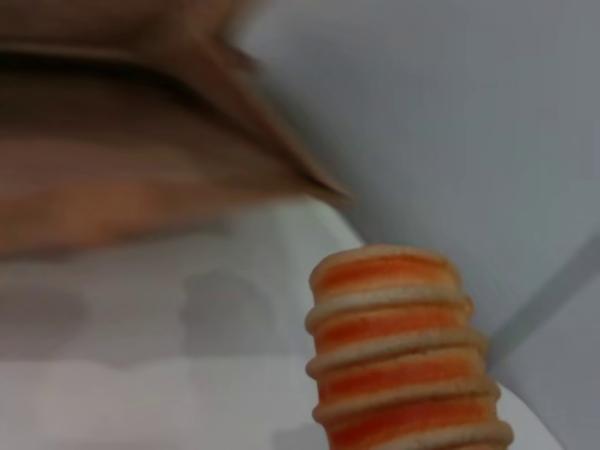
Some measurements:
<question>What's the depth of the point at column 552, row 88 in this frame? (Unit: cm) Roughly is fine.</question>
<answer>Approx. 29 cm.</answer>
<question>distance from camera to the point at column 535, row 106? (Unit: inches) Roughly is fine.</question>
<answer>Approx. 12 in.</answer>
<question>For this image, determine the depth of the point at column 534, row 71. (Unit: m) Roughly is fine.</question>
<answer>Approx. 0.30 m.</answer>
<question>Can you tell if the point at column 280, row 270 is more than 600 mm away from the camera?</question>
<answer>No.</answer>
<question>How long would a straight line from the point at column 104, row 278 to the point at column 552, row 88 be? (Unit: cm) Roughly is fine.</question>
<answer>Approx. 24 cm.</answer>
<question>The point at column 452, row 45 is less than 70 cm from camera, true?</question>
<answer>Yes.</answer>
